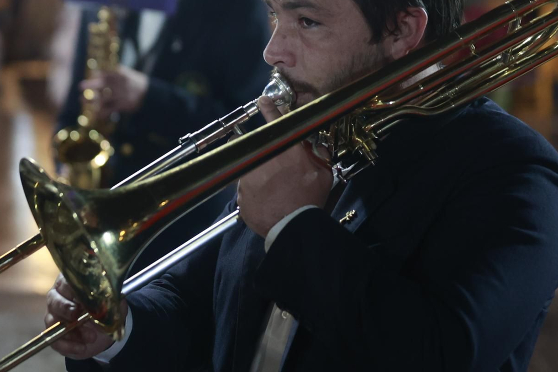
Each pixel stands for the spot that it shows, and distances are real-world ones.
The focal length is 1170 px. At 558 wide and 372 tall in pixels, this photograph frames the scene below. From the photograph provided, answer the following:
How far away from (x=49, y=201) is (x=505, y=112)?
28.0 inches

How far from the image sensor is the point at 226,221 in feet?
6.06

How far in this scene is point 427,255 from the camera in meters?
1.64

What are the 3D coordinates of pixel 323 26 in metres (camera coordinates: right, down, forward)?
(0.07, -0.23, 1.70)

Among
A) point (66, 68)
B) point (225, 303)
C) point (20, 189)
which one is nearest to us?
point (225, 303)

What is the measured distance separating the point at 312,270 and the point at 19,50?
51.0ft

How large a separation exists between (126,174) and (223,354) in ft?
5.02

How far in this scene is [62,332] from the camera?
1.68m

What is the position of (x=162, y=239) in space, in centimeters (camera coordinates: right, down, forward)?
(-30, 14, 302)

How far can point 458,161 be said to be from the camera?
5.52ft

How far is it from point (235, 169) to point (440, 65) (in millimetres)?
786

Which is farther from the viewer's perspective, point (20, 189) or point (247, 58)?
point (20, 189)

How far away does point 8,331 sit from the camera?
494 cm

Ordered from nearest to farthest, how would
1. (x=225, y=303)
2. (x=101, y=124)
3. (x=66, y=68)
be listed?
1. (x=225, y=303)
2. (x=101, y=124)
3. (x=66, y=68)

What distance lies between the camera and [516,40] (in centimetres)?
183

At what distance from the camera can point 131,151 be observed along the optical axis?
3.39 m

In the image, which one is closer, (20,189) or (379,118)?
(379,118)

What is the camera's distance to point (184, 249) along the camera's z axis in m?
1.93

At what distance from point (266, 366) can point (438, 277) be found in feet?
1.08

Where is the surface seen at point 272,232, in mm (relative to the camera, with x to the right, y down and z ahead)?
(-9, 63, 1574)

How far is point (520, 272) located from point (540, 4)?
18.3 inches

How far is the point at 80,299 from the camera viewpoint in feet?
4.96
